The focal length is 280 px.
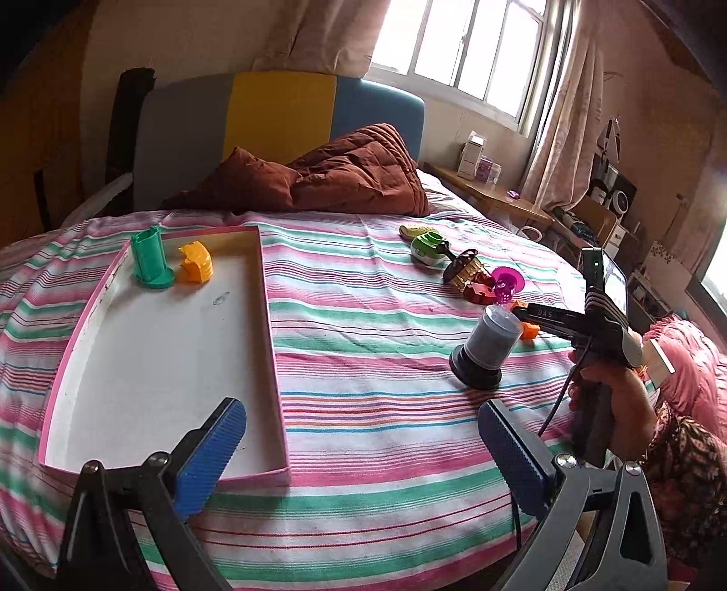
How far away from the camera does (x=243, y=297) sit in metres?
0.264

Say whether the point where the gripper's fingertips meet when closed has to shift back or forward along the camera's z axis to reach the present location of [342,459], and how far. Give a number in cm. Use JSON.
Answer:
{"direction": "forward", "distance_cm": 3.5}

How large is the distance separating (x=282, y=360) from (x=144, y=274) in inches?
7.67

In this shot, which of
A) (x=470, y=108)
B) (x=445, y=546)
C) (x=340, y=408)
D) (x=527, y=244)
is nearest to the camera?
(x=445, y=546)

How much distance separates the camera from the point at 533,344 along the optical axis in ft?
1.033

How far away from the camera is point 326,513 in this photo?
0.446 ft

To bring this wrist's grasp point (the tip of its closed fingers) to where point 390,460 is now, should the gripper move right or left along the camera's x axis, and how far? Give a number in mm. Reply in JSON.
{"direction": "right", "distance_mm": 21}

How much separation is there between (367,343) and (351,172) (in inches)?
14.92

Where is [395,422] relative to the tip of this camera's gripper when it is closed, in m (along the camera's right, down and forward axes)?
(0.026, 0.042, 0.065)

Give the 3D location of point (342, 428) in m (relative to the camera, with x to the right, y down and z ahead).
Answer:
(-0.013, 0.077, 0.185)

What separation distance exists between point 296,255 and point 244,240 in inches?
2.83

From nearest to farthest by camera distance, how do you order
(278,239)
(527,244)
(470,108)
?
1. (278,239)
2. (527,244)
3. (470,108)

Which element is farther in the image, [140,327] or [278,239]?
[278,239]

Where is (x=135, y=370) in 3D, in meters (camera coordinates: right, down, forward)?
(-0.186, 0.043, 0.172)

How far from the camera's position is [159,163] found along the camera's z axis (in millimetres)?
693

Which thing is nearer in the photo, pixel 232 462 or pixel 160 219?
pixel 232 462

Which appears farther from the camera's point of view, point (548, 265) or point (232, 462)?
point (548, 265)

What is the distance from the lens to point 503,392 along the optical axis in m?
0.239

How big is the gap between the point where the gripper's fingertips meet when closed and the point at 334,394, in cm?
8.1

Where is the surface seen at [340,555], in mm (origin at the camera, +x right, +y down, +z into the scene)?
(-12, 136, 118)

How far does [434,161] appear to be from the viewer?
1276 mm

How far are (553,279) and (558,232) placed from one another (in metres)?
1.341

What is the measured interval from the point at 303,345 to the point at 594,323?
0.272 metres

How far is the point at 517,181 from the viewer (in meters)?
1.455

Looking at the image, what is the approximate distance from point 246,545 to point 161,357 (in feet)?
0.530

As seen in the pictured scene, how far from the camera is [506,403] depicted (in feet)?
0.727

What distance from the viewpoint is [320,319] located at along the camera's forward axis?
264mm
